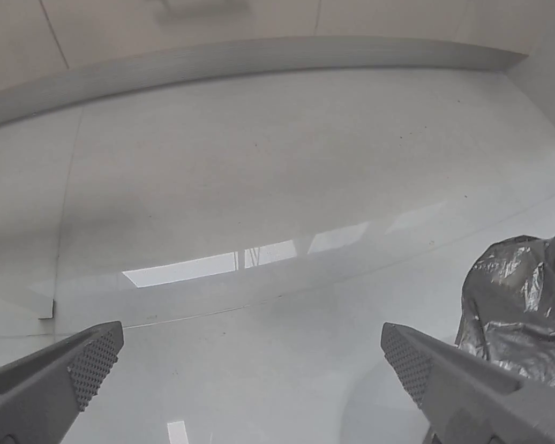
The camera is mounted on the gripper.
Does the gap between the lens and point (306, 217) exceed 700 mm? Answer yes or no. no
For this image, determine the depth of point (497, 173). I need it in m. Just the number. 0.492
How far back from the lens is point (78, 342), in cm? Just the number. 7.1
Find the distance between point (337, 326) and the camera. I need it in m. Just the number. 0.329
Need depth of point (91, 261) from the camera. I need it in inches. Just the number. 12.8
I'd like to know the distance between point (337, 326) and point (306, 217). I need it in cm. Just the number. 15.3
